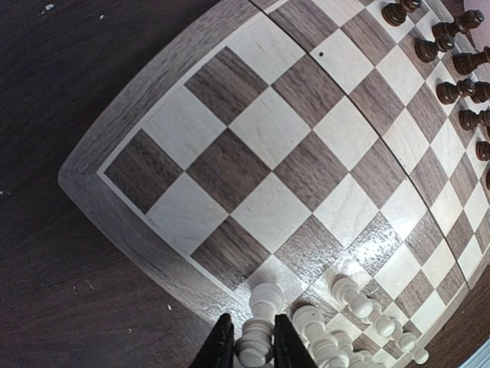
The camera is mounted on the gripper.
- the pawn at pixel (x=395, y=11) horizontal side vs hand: right
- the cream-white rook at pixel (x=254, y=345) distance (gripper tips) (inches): 0.6
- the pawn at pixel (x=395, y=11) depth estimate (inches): 4.6
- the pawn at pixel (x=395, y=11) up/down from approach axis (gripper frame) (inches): up 5.5
